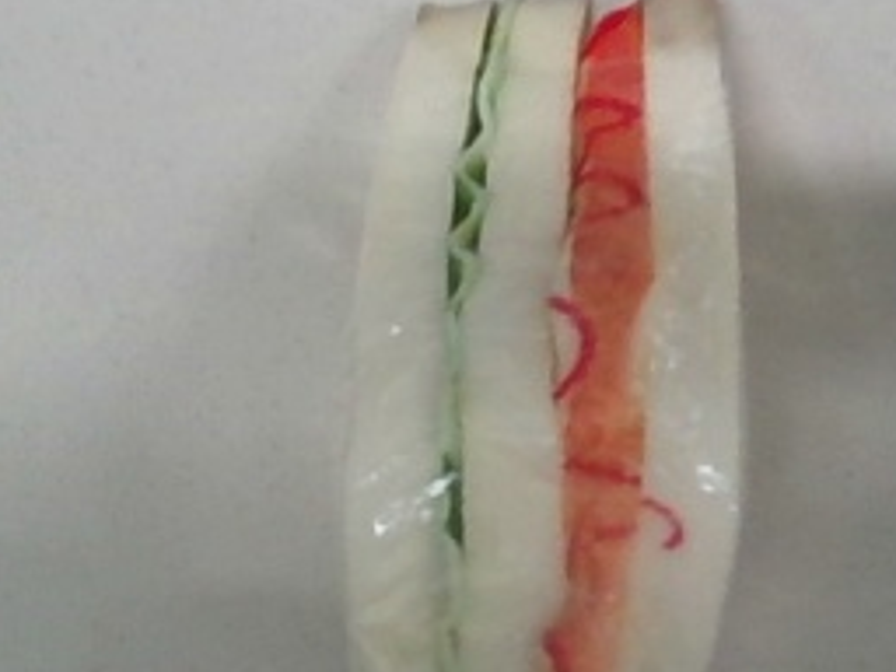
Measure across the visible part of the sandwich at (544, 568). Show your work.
Real size ≈ 4.5 cm
Endpoints: (348, 568), (729, 568)
Size in the image = 729 − 348 = 381 px
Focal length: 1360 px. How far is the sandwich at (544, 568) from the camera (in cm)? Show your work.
Distance = focal length × real size / size in the image = 1360 × 4.5 / 381 = 16.1 cm
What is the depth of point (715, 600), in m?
0.161
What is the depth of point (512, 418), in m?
0.160
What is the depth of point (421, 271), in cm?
16.7
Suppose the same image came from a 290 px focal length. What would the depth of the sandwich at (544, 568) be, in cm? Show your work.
Distance = focal length × real size / size in the image = 290 × 4.5 / 381 = 3.4 cm
